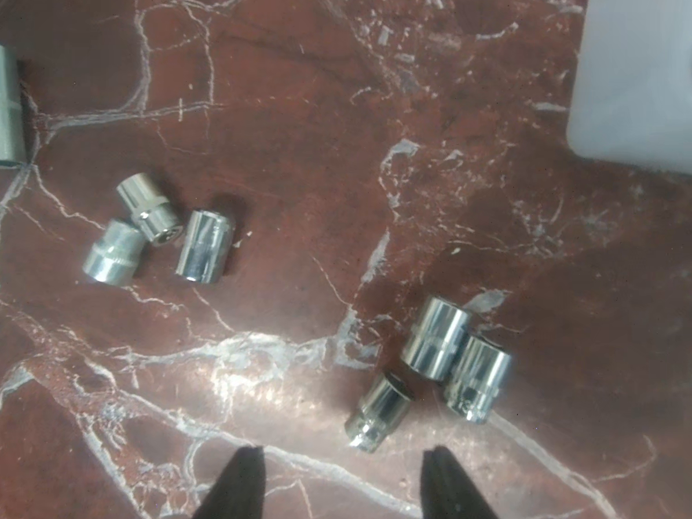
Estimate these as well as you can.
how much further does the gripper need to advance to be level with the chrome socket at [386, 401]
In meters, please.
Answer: Approximately 0.040 meters
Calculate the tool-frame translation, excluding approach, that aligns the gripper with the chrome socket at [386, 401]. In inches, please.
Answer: 0.6 inches right, then 0.9 inches down
